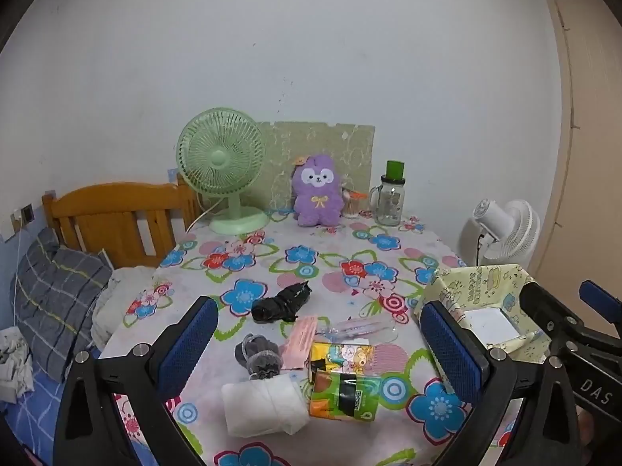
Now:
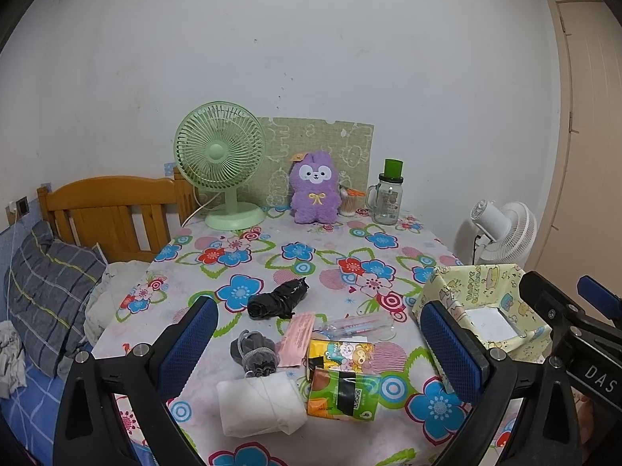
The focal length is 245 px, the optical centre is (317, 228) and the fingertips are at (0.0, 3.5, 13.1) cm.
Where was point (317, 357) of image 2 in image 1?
[319, 360]
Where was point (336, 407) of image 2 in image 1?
[337, 408]
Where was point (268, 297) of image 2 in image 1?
[272, 301]
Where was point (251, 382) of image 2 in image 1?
[255, 384]
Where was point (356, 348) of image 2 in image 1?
[357, 351]
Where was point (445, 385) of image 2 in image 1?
[446, 386]
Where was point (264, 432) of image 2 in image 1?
[268, 432]
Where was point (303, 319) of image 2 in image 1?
[305, 322]
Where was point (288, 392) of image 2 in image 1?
[291, 394]
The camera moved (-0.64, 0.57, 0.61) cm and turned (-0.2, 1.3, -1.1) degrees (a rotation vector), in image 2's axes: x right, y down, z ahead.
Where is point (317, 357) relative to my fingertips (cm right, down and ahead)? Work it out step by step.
Match in image 1: (319, 360)
Lens distortion: too large to triangulate
Estimated depth ≈ 25.2 cm
Right of the camera ≈ -0.1 cm
Down from the camera ≈ 14.8 cm
From the fingertips = (right, down, depth) - fingertips = (-0.1, 14.8, 25.2) - (0.0, 3.5, 13.1) = (-0.1, 11.3, 12.1) cm
If I closed now, would that point be between the fingertips? no
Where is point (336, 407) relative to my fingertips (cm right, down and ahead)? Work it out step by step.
Match in image 1: (337, 408)
Lens distortion: too large to triangulate
Estimated depth ≈ 20.3 cm
Right of the camera ≈ 1.9 cm
Down from the camera ≈ 18.6 cm
From the fingertips = (right, down, depth) - fingertips = (1.9, 18.6, 20.3) - (0.0, 3.5, 13.1) = (1.9, 15.1, 7.2) cm
If I closed now, would that point be between the fingertips? no
